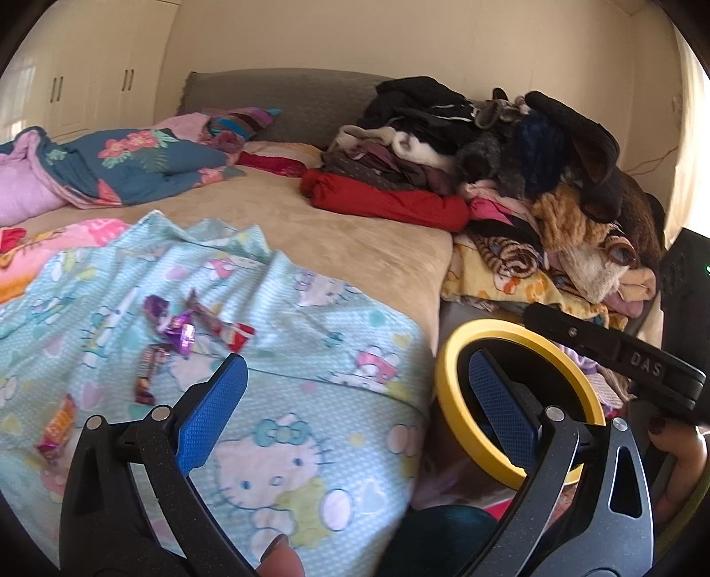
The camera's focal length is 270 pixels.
greater camera distance (the surface at [380, 165], the surface at [477, 433]) ... the surface at [380, 165]
d(the surface at [301, 100], the surface at [380, 165]) ... 889 mm
farthest of the surface at [524, 371] and the surface at [521, 185] ... the surface at [521, 185]
dist the surface at [484, 377] to the surface at [521, 185] ... 791 mm
